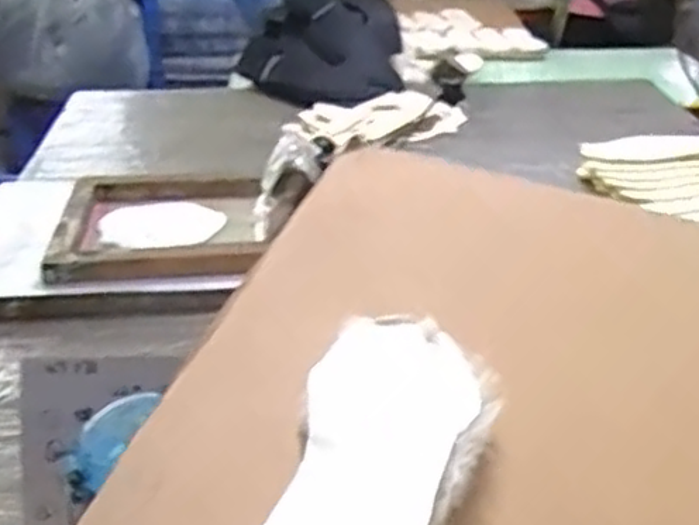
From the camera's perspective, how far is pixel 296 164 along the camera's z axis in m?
1.14

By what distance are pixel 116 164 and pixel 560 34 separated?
1532 mm

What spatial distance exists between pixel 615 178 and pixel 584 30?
1342mm

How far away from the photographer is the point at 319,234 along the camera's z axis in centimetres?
62.3

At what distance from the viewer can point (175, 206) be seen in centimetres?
126.5

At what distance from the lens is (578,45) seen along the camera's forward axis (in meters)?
2.54

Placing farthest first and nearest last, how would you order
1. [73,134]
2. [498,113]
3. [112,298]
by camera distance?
[498,113] > [73,134] > [112,298]

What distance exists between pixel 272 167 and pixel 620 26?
1714mm

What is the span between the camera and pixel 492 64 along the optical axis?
214.0 centimetres

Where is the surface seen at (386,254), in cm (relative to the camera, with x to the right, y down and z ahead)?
(2.8, -0.6, 64.4)

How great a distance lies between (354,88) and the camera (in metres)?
1.75

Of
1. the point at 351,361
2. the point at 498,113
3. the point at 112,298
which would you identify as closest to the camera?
the point at 351,361

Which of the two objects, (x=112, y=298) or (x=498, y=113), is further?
(x=498, y=113)

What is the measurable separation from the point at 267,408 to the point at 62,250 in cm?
70.5

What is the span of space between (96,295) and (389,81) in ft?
2.89

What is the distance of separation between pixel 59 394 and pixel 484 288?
31.3 centimetres

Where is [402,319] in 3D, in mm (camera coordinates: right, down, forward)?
(32, 34, 527)

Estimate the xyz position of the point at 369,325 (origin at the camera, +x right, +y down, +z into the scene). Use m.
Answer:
(0.013, 0.036, 0.512)

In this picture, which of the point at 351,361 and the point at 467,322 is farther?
the point at 467,322

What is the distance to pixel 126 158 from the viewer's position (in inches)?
60.91

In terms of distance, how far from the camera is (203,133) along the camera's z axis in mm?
1645

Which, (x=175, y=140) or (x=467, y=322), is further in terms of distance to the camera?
(x=175, y=140)

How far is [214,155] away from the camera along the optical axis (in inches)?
64.33
